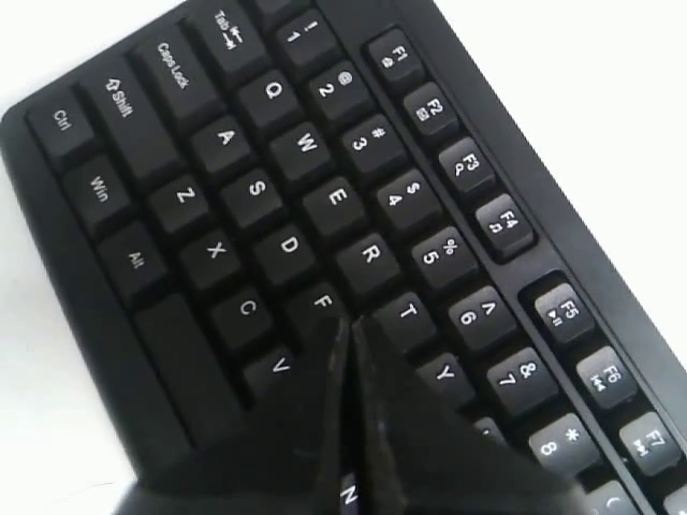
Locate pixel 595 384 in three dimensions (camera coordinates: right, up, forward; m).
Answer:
(0.065, -0.038, 0.138)

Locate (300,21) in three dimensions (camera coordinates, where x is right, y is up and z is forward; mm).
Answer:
(-13, 64, 158)

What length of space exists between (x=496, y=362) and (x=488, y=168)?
0.173ft

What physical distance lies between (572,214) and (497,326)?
3.8cm

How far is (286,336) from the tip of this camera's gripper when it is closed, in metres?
0.034

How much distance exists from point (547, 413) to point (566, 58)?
4.35 inches

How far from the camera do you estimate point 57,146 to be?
0.161m

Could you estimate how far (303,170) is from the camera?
0.152 m

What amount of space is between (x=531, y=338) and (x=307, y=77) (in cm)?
9.7

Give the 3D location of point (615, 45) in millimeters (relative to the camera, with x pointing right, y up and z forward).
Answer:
(87, 61, 172)

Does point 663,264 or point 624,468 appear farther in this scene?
point 663,264

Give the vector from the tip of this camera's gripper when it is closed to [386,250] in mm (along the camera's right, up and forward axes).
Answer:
(11, 30, 27)

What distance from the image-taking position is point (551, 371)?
5.54 inches

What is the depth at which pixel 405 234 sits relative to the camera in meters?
0.149

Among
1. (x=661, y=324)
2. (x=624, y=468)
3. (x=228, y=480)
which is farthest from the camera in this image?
(x=661, y=324)

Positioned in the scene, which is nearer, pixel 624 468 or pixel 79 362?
pixel 624 468

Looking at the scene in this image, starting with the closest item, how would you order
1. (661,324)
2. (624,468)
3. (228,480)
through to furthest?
(228,480) < (624,468) < (661,324)

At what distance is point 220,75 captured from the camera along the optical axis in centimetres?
15.9

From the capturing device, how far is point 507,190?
0.488ft

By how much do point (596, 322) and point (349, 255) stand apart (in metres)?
0.068

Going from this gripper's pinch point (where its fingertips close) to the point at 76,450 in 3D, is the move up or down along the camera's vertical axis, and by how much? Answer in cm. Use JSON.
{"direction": "down", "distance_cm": 3.3}

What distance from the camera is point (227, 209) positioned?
0.504 feet

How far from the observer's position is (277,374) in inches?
5.76

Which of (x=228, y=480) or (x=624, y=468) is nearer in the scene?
(x=228, y=480)

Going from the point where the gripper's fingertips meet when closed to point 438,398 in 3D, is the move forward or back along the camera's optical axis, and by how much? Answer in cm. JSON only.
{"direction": "back", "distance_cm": 3.8}

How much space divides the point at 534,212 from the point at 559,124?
3.9 centimetres

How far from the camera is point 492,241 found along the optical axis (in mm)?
145
